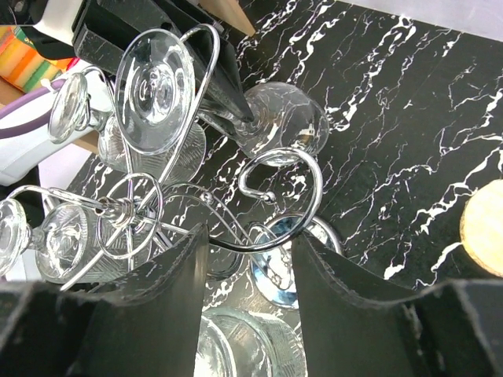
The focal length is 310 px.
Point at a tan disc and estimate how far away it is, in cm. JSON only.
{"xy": [481, 227], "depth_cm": 34.1}
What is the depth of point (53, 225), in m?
0.25
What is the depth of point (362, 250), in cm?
42.9
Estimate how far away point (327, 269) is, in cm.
8.9
